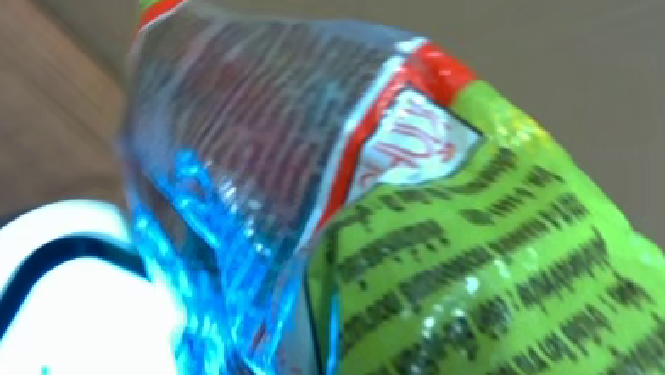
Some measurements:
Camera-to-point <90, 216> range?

~140 mm

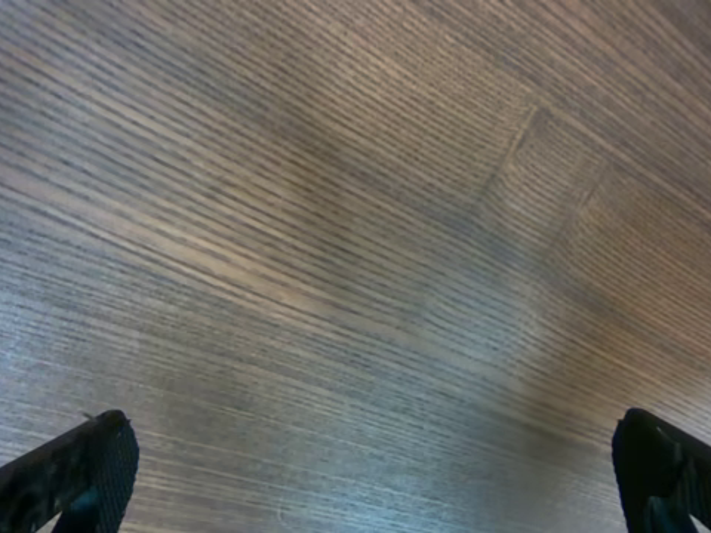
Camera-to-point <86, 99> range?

~125 mm

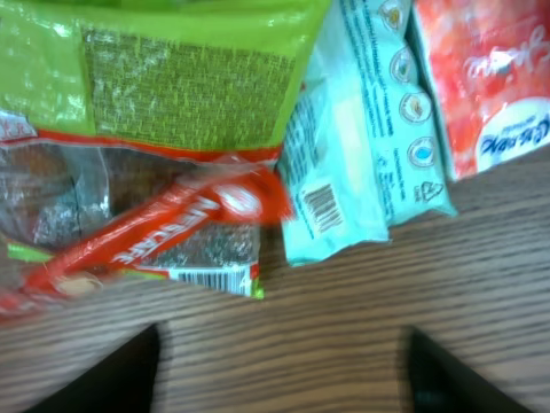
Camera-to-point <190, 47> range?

~105 mm

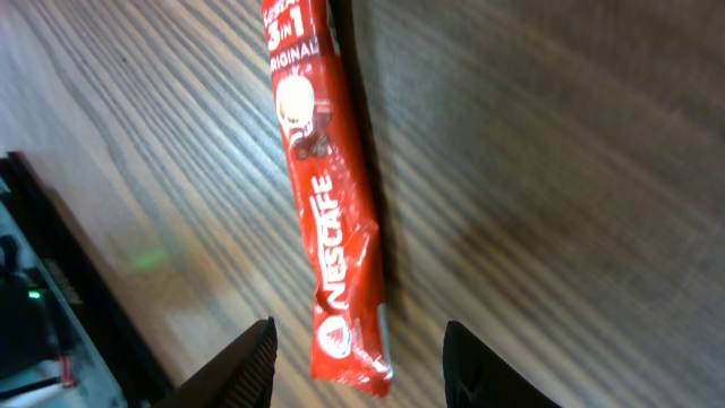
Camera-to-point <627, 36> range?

~83 mm

